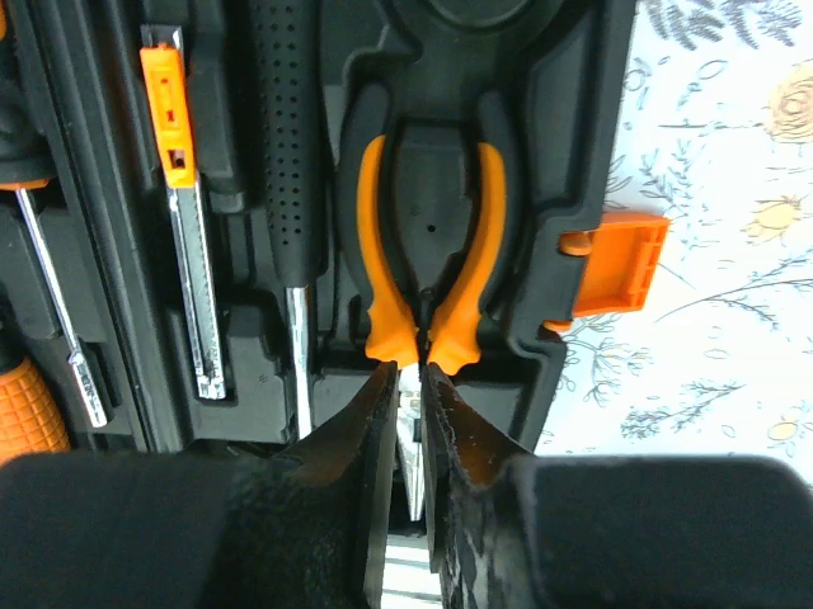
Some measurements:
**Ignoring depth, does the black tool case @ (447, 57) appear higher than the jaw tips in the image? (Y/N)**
Y.

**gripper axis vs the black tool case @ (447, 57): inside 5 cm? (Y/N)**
N

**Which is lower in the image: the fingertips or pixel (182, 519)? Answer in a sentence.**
In the image, pixel (182, 519) appears lower than the fingertips.

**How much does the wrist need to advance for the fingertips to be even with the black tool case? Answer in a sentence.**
In the gripper's forward direction, the gap from the tips to the black tool case measures 7.1 cm.

